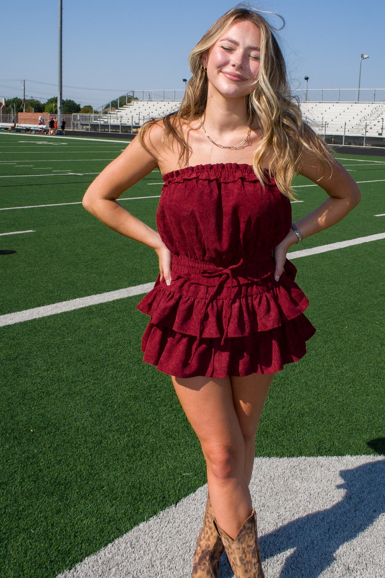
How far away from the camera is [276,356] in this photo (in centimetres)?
187

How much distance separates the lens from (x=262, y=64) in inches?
70.7

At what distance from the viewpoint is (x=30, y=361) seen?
3827 mm

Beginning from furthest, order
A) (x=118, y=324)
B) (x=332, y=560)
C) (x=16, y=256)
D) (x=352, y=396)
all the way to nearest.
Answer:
(x=16, y=256), (x=118, y=324), (x=352, y=396), (x=332, y=560)

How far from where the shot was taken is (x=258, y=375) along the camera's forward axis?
192cm

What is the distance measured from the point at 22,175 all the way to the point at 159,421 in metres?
12.3

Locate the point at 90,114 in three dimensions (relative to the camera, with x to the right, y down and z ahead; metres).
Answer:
(-9.16, -15.67, 52.09)

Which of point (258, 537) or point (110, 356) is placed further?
point (110, 356)

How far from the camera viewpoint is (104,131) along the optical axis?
1781 inches

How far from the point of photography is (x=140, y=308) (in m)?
2.01

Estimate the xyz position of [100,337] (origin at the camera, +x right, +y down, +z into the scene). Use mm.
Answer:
(-642, 332, 4226)

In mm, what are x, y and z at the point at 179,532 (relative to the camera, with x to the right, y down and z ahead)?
(-47, 918, 2361)

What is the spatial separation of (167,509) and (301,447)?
0.80 metres

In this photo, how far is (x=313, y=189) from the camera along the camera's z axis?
13.1 meters

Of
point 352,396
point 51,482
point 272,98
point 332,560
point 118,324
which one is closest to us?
point 272,98

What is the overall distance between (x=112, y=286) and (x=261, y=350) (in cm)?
373

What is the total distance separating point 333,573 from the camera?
2193mm

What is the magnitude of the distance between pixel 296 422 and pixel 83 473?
3.72ft

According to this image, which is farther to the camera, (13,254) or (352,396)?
(13,254)

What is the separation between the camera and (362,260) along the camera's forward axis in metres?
6.74

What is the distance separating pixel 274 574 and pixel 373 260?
200 inches

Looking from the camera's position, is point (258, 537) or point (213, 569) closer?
point (213, 569)

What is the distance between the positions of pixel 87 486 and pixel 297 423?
45.2 inches
